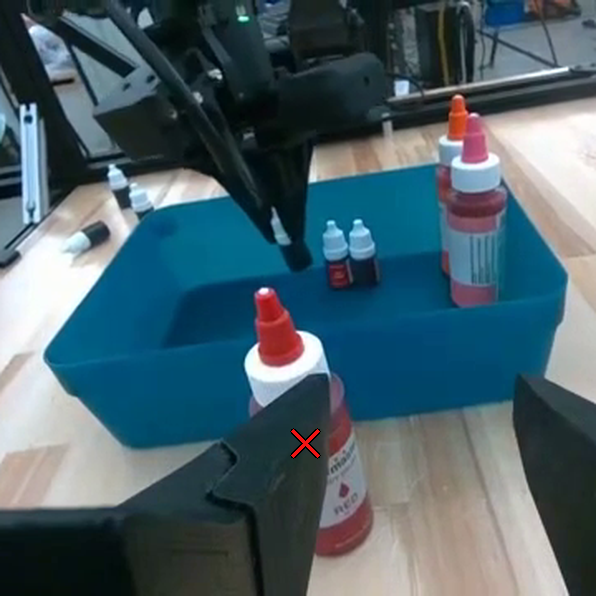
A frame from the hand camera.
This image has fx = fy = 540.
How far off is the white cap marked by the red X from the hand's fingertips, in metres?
0.035 meters.
